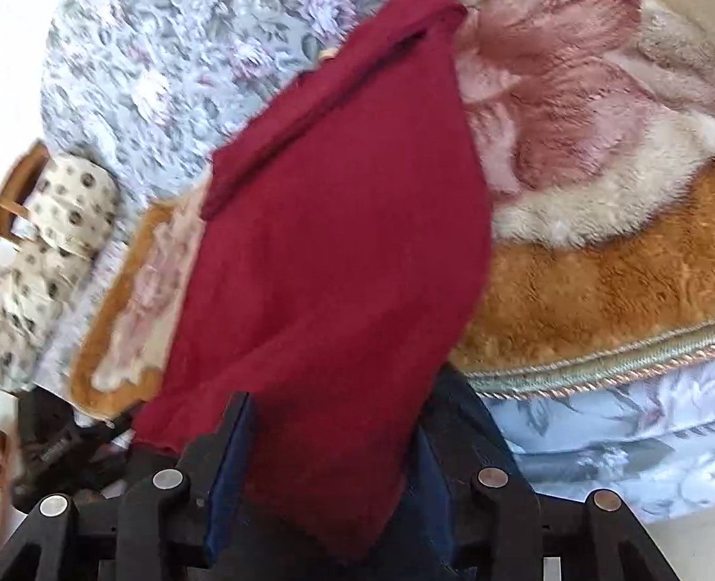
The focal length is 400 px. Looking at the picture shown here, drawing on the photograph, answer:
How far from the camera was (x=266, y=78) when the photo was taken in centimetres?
54.7

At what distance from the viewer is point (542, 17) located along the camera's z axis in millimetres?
180

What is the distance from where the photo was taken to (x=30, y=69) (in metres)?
0.78

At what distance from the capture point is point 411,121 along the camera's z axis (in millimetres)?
209

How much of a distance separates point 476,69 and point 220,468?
243 millimetres

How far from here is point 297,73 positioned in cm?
53.2

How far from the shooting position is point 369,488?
0.10m

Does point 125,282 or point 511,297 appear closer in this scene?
point 511,297

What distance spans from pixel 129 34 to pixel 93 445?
2.335 feet

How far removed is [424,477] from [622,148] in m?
0.14

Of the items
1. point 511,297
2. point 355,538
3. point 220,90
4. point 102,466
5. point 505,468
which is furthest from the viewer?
point 220,90

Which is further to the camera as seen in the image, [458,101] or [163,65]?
[163,65]

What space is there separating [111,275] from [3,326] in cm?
28.6

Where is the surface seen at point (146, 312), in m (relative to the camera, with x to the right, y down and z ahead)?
(-0.304, 0.030, 0.517)

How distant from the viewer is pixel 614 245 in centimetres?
12.1

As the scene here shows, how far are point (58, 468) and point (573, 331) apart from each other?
37.4 centimetres

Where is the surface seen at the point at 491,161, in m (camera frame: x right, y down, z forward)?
(0.064, -0.061, 0.174)

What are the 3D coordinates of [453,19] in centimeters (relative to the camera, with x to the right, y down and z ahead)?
(7.9, -20.9, 24.8)

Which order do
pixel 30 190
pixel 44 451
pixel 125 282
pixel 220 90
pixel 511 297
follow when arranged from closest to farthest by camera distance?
pixel 511 297
pixel 44 451
pixel 220 90
pixel 125 282
pixel 30 190

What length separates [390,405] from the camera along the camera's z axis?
0.11 meters

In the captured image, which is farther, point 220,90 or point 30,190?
point 30,190

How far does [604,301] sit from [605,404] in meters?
0.05

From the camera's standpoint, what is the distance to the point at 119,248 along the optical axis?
0.77 metres
